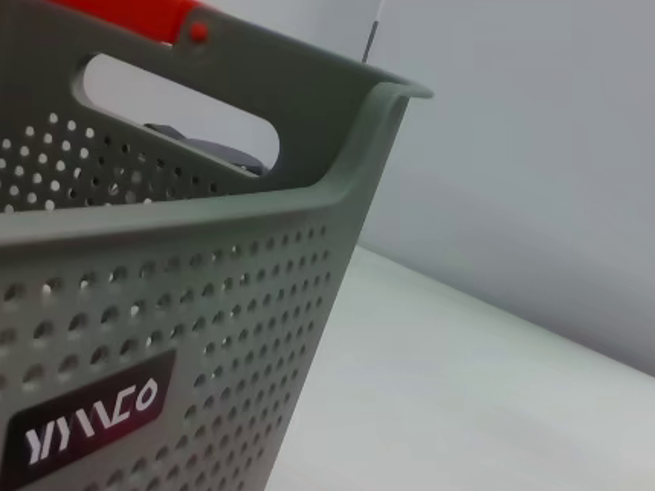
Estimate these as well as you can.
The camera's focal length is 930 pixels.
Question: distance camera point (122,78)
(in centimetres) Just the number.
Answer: 74.0

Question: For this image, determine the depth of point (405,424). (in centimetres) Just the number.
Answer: 53.9

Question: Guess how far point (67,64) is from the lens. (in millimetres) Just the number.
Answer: 447

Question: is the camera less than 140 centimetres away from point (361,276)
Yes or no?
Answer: Yes

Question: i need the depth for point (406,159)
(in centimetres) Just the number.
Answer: 88.7

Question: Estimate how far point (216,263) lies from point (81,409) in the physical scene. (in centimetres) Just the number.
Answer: 5.4

